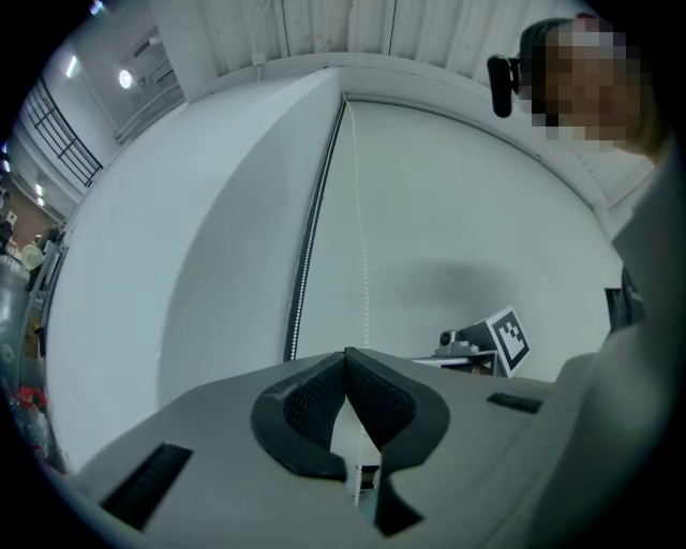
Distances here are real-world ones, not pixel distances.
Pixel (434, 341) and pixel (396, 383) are 0.239 meters apart.
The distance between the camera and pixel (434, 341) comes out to 0.247 meters.
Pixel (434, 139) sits 0.509 meters from the camera.
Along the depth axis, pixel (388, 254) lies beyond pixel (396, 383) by 0.247 meters.
